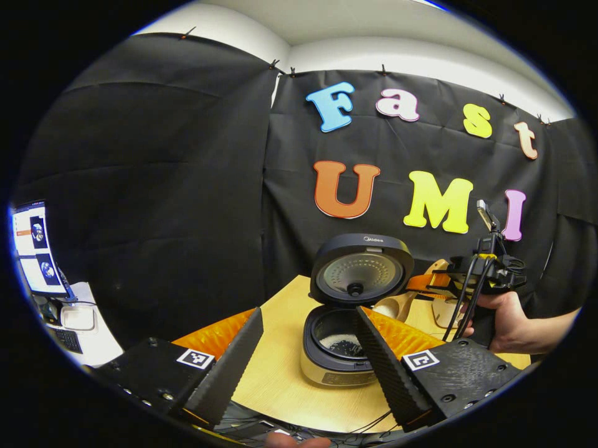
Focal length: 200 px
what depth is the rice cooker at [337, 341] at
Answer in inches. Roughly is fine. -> 17 in
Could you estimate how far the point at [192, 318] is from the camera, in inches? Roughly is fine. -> 31 in
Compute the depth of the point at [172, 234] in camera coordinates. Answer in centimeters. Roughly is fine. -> 69 cm
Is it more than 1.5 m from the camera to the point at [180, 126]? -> no
